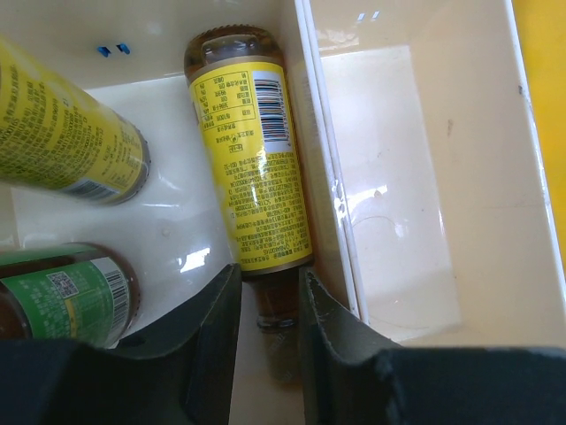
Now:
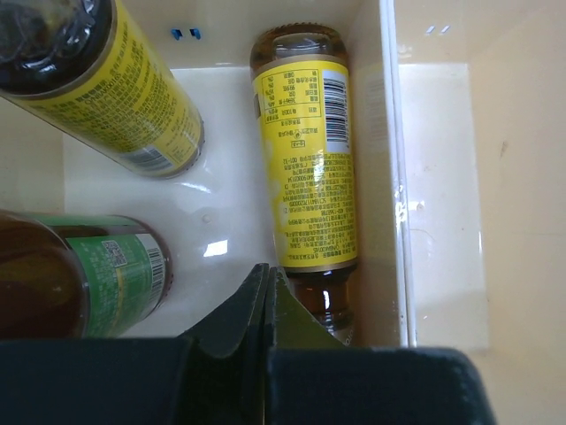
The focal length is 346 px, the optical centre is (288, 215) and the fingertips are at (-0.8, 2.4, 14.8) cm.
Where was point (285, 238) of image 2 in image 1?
[236, 243]
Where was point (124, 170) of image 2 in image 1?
[70, 203]
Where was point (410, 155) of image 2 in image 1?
[361, 143]
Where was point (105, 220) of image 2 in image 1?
[58, 250]
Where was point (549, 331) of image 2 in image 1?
[511, 298]
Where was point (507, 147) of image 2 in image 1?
[452, 125]
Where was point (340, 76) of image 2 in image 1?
[272, 75]
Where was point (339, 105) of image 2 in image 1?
[274, 105]
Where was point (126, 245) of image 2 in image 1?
[78, 274]
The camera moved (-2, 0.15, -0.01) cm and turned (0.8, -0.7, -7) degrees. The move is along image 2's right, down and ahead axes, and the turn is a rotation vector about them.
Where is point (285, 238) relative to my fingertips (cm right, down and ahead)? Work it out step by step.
In image 1: (236, 243)
Lens distortion: small
Without the rotation = (236, 243) rotated by (-0.8, 0.7, 7) degrees = (237, 242)
Disparity in x = 237 - 285 = -48 px
Pixels from centre = 237 - 288 = -51 px
Depth = (focal length * move right - pixels from centre * move ahead) / disparity = (346 * (-2) - (-51) * (-0.01)) / (-48) = (-692 - 0.51) / (-48) = -692.51 / (-48) = 14.4 cm
Right of the camera = (x - centre x) * depth / focal length = (285 - 288) * 14.4 / 346 = -0.1 cm
Down from the camera = (y - centre y) * depth / focal length = (238 - 215) * 14.4 / 346 = 1.0 cm
Offset = (right, down, depth) - fingertips = (-0.1, 1.0, 14.4) - (-0.8, 2.4, 14.8) = (0.7, -1.4, -0.4) cm
Is that point where the fingertips would close? maybe
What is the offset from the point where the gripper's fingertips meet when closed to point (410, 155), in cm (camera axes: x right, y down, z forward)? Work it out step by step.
In image 1: (361, 143)
Lens distortion: small
Without the rotation = (361, 143) rotated by (-0.8, 0.7, 7) degrees = (373, 157)
Disparity in x = 373 - 410 = -37 px
Pixels from centre = 373 - 288 = 85 px
Depth = (focal length * move right - pixels from centre * move ahead) / disparity = (346 * (-2) - 85 * (-0.01)) / (-37) = (-692 - (-0.85)) / (-37) = -691.15 / (-37) = 18.7 cm
Right of the camera = (x - centre x) * depth / focal length = (410 - 288) * 18.7 / 346 = 6.6 cm
Down from the camera = (y - centre y) * depth / focal length = (155 - 215) * 18.7 / 346 = -3.2 cm
Offset = (right, down, depth) - fingertips = (6.6, -3.2, 18.7) - (-0.8, 2.4, 14.8) = (7.4, -5.6, 3.9) cm
Is that point where the fingertips would close? no
